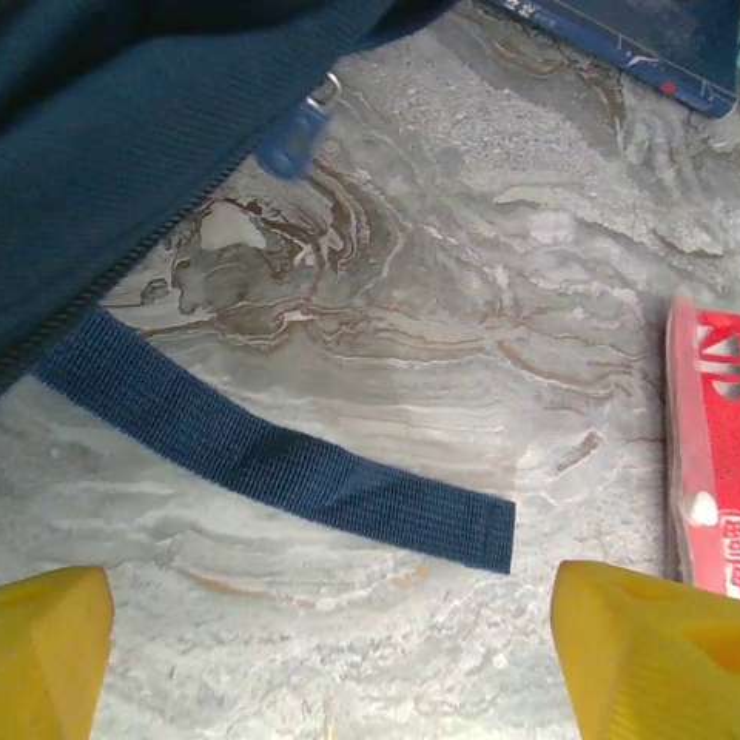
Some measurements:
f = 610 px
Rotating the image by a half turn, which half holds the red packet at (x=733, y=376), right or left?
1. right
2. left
2
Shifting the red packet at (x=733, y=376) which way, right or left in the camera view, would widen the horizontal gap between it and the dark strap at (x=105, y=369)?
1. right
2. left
1
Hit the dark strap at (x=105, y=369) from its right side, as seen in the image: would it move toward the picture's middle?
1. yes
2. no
2
